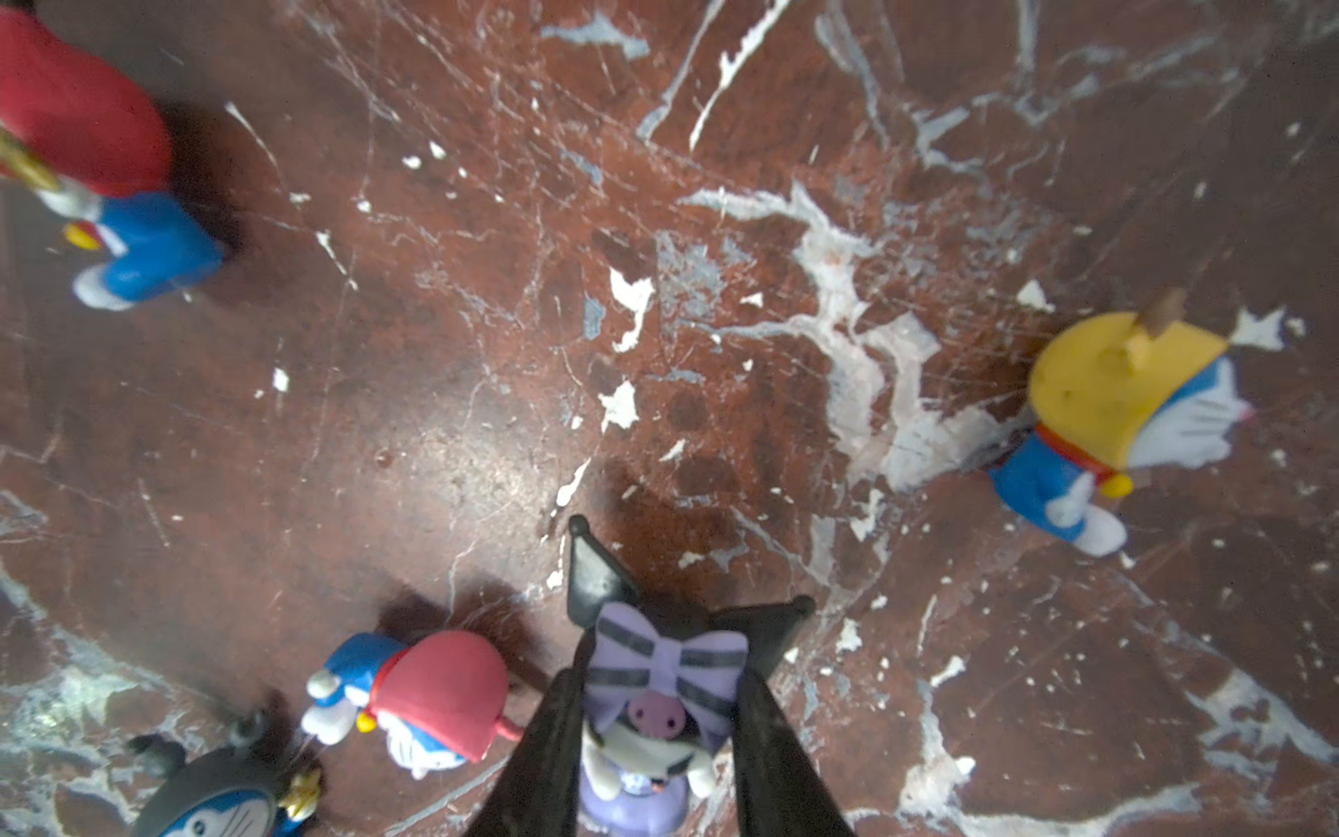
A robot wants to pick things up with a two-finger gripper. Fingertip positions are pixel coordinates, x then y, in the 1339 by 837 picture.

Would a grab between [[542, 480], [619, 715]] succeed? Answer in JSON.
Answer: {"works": false, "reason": "misses"}

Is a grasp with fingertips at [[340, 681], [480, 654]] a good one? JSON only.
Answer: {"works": false, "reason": "finger_hits_object"}

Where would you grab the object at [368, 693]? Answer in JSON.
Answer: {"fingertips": [[266, 672], [598, 645]]}

